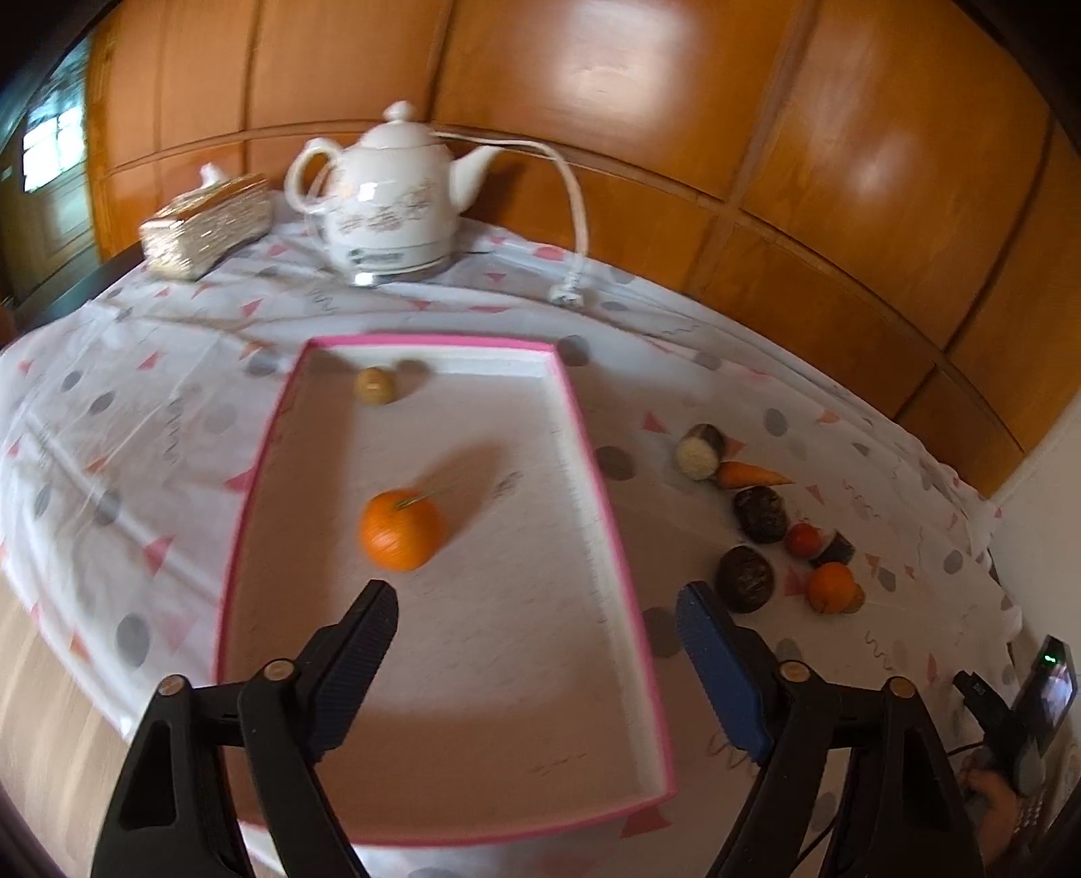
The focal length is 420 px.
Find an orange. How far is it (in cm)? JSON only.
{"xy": [399, 535], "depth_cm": 17.0}
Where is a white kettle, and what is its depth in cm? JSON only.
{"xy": [396, 196], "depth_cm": 29.9}
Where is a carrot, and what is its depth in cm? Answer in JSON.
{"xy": [734, 473], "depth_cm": 27.3}
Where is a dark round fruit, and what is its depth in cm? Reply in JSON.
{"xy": [744, 574], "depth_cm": 21.4}
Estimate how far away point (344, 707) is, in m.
0.068
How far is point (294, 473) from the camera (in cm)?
20.6
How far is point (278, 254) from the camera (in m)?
0.374
